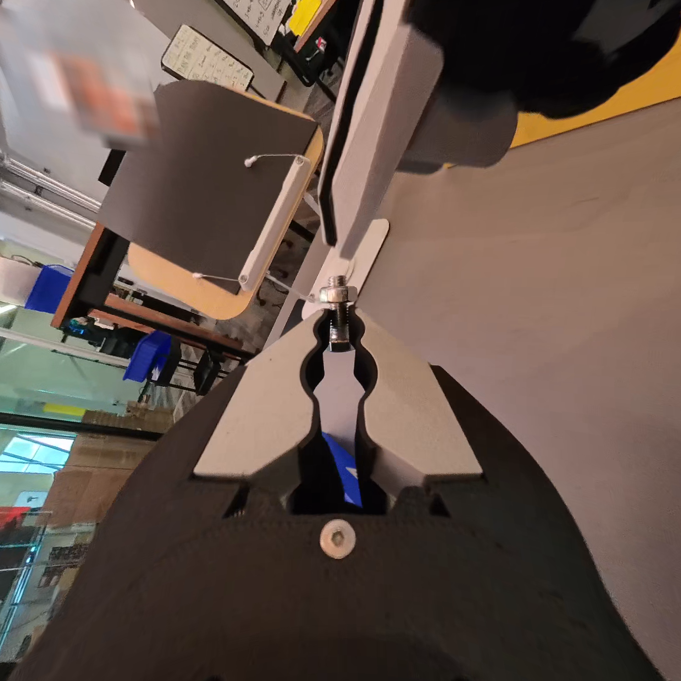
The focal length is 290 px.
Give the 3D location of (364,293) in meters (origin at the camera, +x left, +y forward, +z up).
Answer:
(-0.040, 0.488, 0.080)

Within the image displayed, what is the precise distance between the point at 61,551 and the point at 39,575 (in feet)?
1.026

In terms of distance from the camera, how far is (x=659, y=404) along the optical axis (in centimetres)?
19.3

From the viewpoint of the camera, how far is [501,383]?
274mm

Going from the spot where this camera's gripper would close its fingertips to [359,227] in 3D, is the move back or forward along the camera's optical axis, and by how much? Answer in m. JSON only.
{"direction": "back", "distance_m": 0.045}

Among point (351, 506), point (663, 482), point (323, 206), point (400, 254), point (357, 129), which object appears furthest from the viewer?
point (400, 254)

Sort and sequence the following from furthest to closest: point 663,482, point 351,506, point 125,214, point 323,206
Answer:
point 125,214 > point 351,506 > point 663,482 > point 323,206

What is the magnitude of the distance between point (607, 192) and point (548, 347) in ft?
0.502

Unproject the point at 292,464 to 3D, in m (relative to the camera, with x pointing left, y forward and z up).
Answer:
(0.011, 0.068, -0.030)

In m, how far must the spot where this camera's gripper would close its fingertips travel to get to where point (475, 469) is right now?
0.103

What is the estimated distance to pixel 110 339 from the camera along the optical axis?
392.7 cm

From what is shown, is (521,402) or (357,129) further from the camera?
(521,402)

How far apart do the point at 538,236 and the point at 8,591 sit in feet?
20.064

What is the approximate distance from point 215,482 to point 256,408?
0.022m

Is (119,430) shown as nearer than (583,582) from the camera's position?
No

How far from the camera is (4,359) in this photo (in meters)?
3.445

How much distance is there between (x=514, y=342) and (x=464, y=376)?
59mm

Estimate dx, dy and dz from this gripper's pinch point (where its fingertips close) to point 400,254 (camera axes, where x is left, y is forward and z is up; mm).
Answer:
(-94, 299, 120)

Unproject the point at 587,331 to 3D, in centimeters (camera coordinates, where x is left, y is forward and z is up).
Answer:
(-20.5, 23.7, 0.7)

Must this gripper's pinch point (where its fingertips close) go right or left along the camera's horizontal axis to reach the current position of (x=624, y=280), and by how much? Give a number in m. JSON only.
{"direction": "right", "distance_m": 0.229}

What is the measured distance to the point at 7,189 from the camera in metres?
2.947

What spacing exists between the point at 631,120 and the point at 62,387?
5.294 meters

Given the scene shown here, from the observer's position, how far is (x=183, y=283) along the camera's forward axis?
1.501 ft

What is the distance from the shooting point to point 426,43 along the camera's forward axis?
0.244ft

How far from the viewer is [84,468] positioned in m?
2.528

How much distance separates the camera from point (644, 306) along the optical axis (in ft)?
0.708

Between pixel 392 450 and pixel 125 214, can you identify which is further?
pixel 125 214
